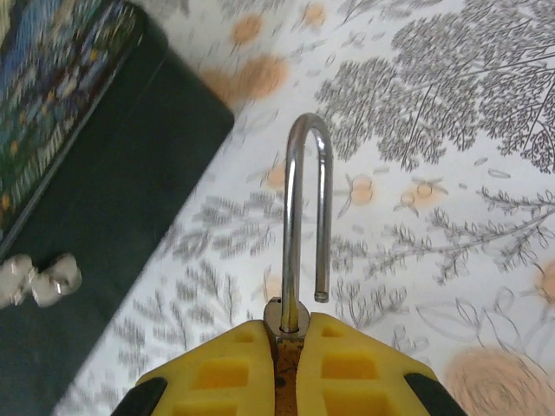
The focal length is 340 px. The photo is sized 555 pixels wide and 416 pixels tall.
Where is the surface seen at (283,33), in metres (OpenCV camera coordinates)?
(0.002, -0.110, 0.212)

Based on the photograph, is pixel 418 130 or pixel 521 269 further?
pixel 418 130

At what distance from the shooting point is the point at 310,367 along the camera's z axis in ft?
0.218

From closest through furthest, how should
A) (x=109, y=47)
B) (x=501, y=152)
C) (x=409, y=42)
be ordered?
(x=109, y=47)
(x=501, y=152)
(x=409, y=42)

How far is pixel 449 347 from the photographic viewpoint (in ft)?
0.485

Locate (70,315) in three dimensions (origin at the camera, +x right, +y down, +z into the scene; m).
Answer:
(-0.106, 0.055, 0.170)

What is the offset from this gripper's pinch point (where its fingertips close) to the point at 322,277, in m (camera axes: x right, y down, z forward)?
(0.015, -0.009, 0.036)

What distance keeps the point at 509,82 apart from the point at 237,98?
0.485ft

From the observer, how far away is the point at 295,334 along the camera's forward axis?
0.080 metres

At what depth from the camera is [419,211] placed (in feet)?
0.539

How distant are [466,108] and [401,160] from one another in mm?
41

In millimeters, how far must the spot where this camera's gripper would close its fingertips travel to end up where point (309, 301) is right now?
81

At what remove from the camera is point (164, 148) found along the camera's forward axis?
0.169 meters

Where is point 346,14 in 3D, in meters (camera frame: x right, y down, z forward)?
(0.040, -0.116, 0.201)

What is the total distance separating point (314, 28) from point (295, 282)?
0.176 metres

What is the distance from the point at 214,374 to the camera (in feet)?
0.237

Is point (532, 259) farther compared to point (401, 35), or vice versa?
point (401, 35)

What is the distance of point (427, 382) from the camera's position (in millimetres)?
61

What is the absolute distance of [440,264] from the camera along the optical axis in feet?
0.512

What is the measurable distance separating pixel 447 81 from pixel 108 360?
247 mm

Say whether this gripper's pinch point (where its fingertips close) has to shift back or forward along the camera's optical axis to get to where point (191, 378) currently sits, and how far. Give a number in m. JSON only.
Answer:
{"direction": "back", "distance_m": 0.030}

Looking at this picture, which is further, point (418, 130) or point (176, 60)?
point (418, 130)

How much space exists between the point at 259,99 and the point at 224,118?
0.089ft

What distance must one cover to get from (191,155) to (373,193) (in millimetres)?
101

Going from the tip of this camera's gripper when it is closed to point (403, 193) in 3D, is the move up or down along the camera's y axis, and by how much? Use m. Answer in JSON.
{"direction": "up", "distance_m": 0.043}

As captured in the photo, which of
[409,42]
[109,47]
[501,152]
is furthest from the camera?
[409,42]

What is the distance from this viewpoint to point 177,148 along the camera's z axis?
17.7 centimetres
